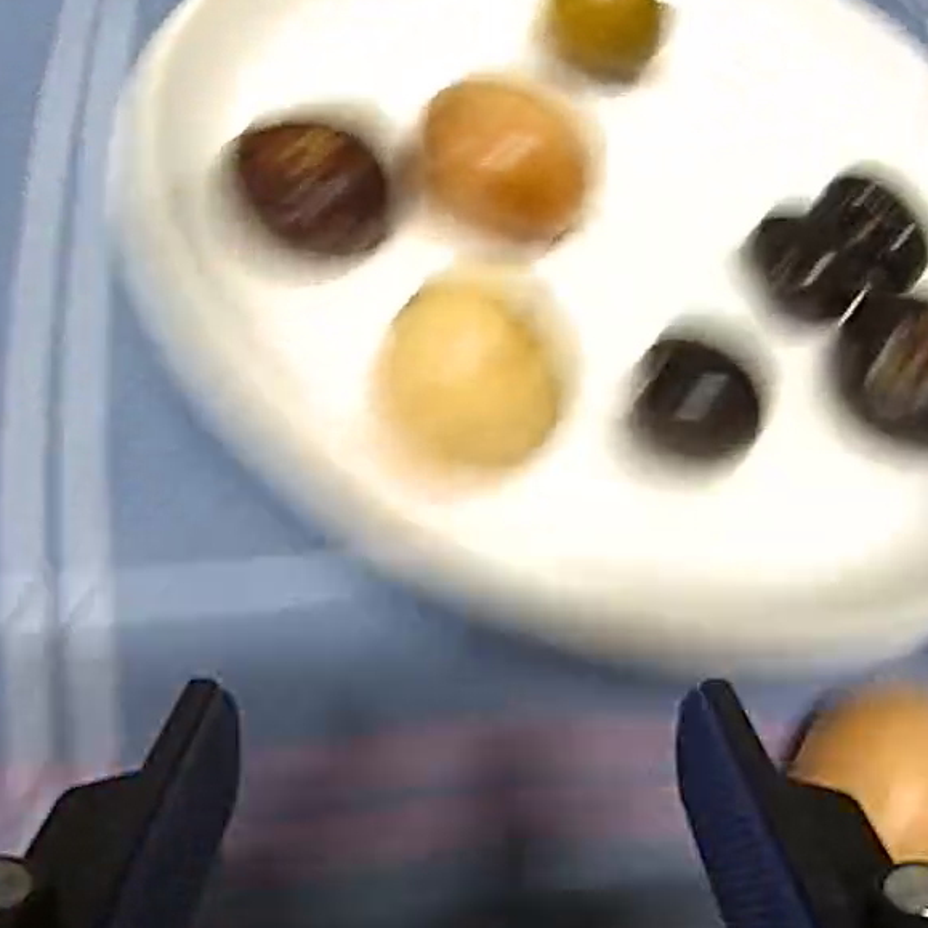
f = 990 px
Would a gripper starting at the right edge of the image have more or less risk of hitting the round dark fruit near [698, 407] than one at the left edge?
More.

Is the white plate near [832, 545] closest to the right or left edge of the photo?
Right.

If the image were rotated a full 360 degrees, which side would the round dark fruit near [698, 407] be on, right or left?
Right.

